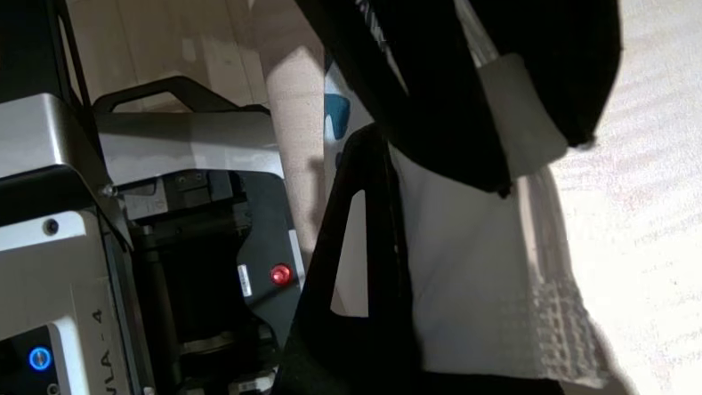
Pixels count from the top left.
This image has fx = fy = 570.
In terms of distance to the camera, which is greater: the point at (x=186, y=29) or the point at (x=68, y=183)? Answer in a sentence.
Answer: I'd go with the point at (x=186, y=29).
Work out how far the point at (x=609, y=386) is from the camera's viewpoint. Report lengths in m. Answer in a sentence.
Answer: The depth is 0.217 m.
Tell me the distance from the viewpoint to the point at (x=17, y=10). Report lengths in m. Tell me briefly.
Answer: Looks like 0.392 m.
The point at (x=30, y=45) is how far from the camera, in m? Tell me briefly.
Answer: About 0.390 m from the camera.
